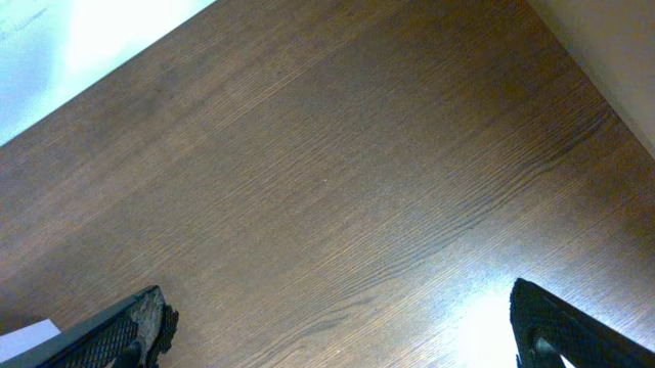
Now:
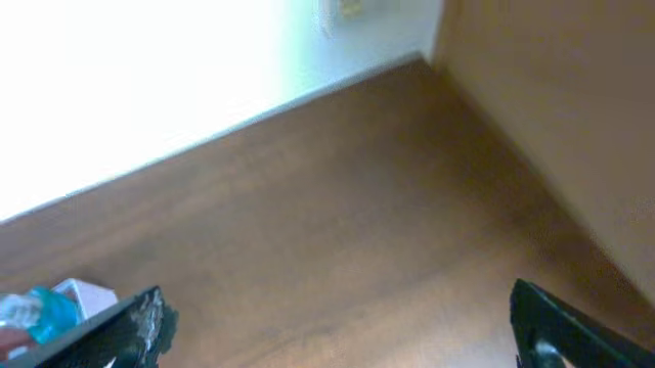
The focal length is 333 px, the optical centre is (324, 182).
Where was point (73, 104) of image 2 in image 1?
out of view
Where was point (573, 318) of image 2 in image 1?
on the gripper
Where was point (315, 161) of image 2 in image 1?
[275, 92]
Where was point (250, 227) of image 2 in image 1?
[203, 207]
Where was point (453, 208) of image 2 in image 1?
[477, 141]
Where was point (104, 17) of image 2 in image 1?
out of view
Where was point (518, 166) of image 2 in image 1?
[568, 62]
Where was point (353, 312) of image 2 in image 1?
[357, 299]
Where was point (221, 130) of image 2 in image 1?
[123, 60]
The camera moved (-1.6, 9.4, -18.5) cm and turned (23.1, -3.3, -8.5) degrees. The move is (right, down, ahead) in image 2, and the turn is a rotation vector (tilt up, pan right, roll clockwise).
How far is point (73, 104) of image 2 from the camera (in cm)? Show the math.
Match in image 1: out of view, so can't triangulate
Depth ≈ 47.9 cm
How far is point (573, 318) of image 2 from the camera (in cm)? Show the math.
Match in image 1: it moves with the camera, so can't triangulate
Depth ≈ 7.1 cm
